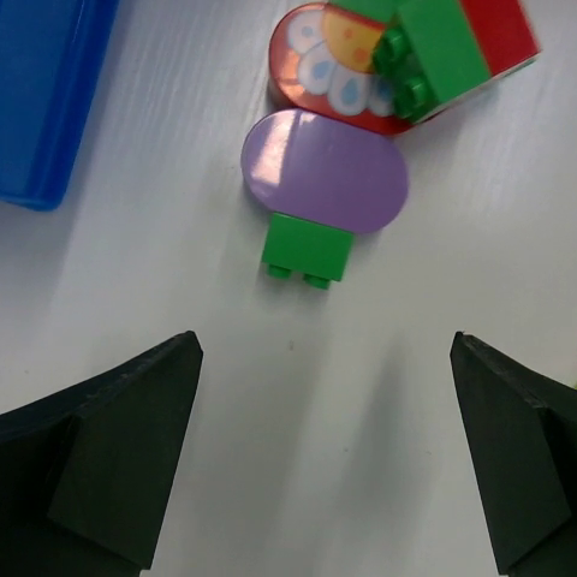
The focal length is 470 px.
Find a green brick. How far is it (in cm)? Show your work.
Pixel: (305, 247)
Endpoints: (266, 242), (345, 263)
Apparent size = √((345 - 266)² + (263 - 242)²) = 82 px
Real size ≈ 3.0 cm
Distance = focal length · real size / apparent size = 470 · 3.0 / 82 = 17.2 cm
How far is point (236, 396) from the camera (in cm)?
20.9
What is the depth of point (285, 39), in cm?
16.6
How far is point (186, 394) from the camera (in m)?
0.142
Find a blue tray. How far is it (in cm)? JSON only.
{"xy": [30, 54], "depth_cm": 13.9}
